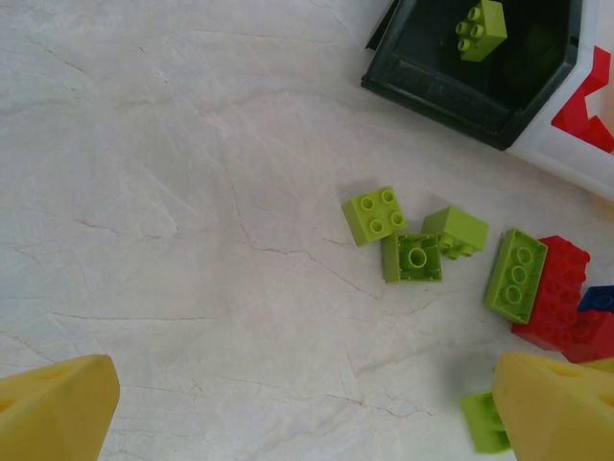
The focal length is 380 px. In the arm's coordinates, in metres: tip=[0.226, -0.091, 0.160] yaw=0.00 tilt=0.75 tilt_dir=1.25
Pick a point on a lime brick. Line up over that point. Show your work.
Lime brick: pixel (374, 215)
Where the gripper would land: (236, 347)
Error right in the image ~ 0.085 m
Error up in the image ~ 0.082 m
Image right, in the arm's axes = (cos(yaw), sin(yaw)) = (cos(0.00), sin(0.00)) = (1.000, 0.000)
Image up, in the arm's axes = (-sin(yaw), cos(yaw)) = (0.000, 1.000)
Move = error right * image right + error up * image up = 0.085 * (1.000, 0.000) + 0.082 * (0.000, 1.000) = (0.085, 0.082) m
New position = tip + move = (0.226, -0.091) + (0.085, 0.082) = (0.311, -0.009) m
Distance to move = sqrt(0.085**2 + 0.082**2) = 0.118 m
Lined up before moving (within 0.02 m)? 0.118 >= 0.02, so no
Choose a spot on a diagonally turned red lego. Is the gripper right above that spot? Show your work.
Diagonally turned red lego: pixel (549, 330)
Where the gripper would land: (236, 347)
Error right in the image ~ 0.214 m
Error up in the image ~ 0.006 m
Image right, in the arm's axes = (cos(yaw), sin(yaw)) = (cos(0.00), sin(0.00)) = (1.000, 0.000)
Image up, in the arm's axes = (-sin(yaw), cos(yaw)) = (0.000, 1.000)
Move = error right * image right + error up * image up = 0.214 * (1.000, 0.000) + 0.006 * (0.000, 1.000) = (0.214, 0.006) m
New position = tip + move = (0.226, -0.091) + (0.214, 0.006) = (0.440, -0.085) m
Distance to move = sqrt(0.214**2 + 0.006**2) = 0.214 m
Lined up (within 0.02 m)? 0.214 >= 0.02, so no
